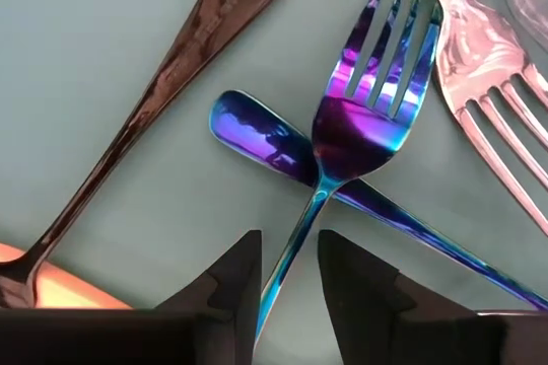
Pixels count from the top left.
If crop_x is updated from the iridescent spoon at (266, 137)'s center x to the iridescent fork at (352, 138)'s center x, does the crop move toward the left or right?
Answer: right
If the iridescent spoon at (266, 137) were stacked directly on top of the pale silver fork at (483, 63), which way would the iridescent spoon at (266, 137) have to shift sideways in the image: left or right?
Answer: right
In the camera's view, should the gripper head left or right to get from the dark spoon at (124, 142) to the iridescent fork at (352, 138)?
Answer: right
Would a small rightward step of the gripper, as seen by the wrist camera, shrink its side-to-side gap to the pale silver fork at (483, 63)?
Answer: yes
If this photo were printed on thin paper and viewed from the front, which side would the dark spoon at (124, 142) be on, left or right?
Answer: left
